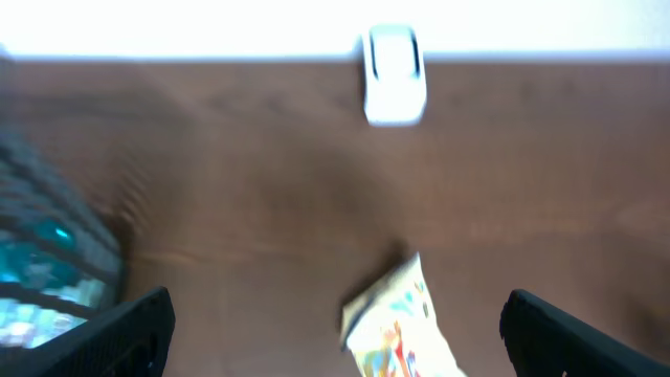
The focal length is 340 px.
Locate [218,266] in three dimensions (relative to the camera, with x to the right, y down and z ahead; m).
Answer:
(-0.146, 0.094, 0.414)

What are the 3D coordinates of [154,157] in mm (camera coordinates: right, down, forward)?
(-258, -44, 476)

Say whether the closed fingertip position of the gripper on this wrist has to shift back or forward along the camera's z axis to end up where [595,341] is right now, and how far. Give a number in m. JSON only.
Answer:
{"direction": "back", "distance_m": 0.031}

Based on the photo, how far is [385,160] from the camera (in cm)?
50.4

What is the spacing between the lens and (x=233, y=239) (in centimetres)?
43.1

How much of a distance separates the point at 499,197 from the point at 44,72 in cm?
72.3

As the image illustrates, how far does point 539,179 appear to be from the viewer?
51.0cm

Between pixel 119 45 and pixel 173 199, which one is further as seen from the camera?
pixel 119 45

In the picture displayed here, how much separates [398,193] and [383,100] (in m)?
0.135

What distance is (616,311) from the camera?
1.397ft

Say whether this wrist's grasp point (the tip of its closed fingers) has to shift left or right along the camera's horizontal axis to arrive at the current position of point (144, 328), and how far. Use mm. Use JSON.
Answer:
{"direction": "left", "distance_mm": 46}

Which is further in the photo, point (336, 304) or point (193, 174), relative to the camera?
point (193, 174)

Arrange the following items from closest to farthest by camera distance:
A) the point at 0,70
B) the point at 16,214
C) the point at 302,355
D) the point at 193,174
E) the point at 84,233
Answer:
1. the point at 16,214
2. the point at 84,233
3. the point at 302,355
4. the point at 193,174
5. the point at 0,70

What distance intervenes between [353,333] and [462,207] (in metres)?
0.232

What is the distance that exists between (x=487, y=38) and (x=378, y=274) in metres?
0.452

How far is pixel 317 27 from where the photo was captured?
53.8 cm

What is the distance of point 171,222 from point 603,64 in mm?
809

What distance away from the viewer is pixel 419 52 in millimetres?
503

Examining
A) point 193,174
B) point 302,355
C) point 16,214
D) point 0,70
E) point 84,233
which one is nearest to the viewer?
point 16,214

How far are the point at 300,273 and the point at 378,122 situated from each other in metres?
0.260

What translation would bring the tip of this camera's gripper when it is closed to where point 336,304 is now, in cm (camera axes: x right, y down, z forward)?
(-0.1, 10.3, 30.9)

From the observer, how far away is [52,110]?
1.634ft

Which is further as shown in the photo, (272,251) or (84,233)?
(272,251)

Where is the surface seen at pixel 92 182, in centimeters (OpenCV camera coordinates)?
(-32.8, -0.9, 45.1)

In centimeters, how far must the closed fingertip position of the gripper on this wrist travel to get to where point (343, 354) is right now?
32.2

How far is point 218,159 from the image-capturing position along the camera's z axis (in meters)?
0.483

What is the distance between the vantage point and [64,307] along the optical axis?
27.9cm
